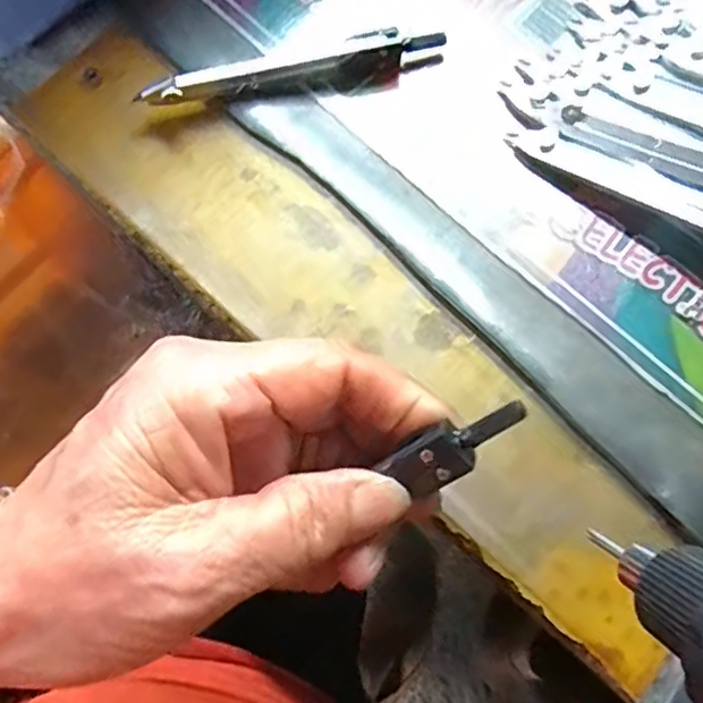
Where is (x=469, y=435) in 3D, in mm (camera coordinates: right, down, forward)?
(29, 21, 168)

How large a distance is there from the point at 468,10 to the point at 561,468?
0.179 metres

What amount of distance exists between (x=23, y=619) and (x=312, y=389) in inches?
3.12

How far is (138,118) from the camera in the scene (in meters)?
0.248

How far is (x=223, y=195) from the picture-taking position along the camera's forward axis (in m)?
0.243

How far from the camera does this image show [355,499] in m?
0.167

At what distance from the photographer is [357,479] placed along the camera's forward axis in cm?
17.0

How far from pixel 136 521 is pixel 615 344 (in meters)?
0.159

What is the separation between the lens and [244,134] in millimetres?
247

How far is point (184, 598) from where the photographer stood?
5.64 inches

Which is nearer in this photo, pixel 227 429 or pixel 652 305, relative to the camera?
pixel 227 429

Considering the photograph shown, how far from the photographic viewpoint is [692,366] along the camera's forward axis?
0.721 ft

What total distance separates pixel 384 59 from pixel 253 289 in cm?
9.9

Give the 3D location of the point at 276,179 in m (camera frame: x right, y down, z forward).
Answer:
(-0.027, -0.062, 0.243)

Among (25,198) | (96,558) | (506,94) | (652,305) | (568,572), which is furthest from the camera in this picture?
(25,198)

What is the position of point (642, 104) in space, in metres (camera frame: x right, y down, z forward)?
(0.101, -0.086, 0.234)

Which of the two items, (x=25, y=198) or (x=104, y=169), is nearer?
(x=104, y=169)

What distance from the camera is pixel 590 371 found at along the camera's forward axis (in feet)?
0.718

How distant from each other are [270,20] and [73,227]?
266mm

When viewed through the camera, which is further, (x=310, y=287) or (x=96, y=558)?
(x=310, y=287)

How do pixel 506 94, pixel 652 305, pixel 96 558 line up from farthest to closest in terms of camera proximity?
pixel 506 94
pixel 652 305
pixel 96 558

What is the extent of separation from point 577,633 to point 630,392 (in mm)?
76

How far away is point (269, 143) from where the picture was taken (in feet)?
0.806
